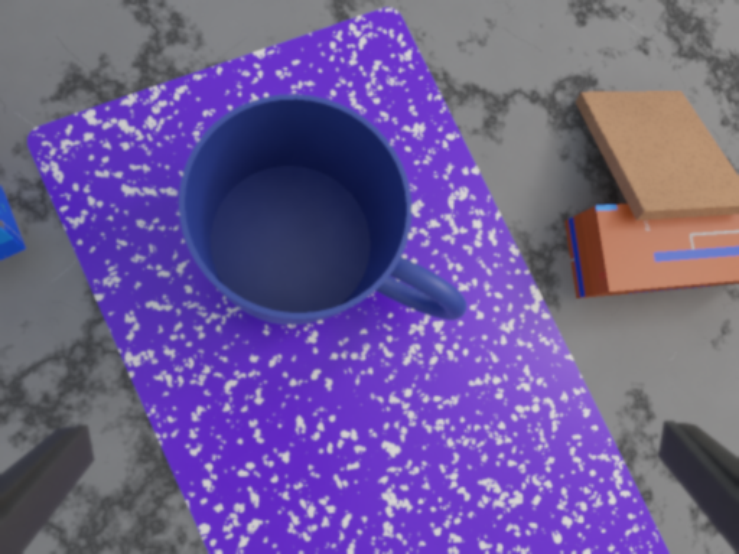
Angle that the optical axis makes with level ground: 77°
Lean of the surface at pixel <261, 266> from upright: 90°
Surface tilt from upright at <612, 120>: 66°
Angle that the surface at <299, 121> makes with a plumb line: 1°
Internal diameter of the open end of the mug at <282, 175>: 88 millimeters
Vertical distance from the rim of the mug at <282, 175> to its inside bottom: 73 millimeters
